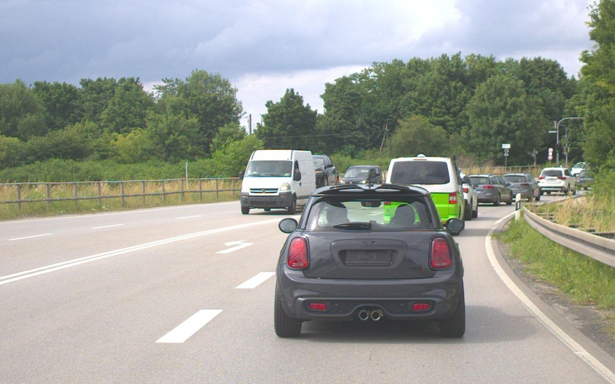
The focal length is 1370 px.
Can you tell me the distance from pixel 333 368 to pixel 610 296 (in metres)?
5.96

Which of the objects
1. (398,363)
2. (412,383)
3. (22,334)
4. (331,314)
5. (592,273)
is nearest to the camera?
(412,383)

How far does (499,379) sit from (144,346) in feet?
10.9

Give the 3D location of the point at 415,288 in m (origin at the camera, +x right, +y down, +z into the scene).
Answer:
(0.92, 0.81, 11.62)

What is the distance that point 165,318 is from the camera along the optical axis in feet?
47.4

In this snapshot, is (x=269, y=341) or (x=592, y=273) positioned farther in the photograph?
(x=592, y=273)

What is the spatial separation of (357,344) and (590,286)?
5220 millimetres

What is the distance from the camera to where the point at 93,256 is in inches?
993

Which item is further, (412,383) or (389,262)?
(389,262)

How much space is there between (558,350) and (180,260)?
42.2ft

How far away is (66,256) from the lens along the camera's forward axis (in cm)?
2520

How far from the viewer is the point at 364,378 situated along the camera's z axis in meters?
10.1

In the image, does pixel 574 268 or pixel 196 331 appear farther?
pixel 574 268

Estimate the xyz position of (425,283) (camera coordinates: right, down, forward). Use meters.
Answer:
(1.01, 0.77, 11.60)

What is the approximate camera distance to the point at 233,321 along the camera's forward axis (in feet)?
46.1

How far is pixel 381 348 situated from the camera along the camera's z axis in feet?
38.9

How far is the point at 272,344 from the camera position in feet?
40.1

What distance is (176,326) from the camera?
13559 mm

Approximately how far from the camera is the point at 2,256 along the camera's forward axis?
25135 millimetres

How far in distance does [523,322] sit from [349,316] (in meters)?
2.96

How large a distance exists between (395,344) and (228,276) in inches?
325

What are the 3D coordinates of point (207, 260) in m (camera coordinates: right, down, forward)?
(-1.74, 1.20, 24.00)

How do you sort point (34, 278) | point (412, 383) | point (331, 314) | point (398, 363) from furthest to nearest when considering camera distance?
1. point (34, 278)
2. point (331, 314)
3. point (398, 363)
4. point (412, 383)
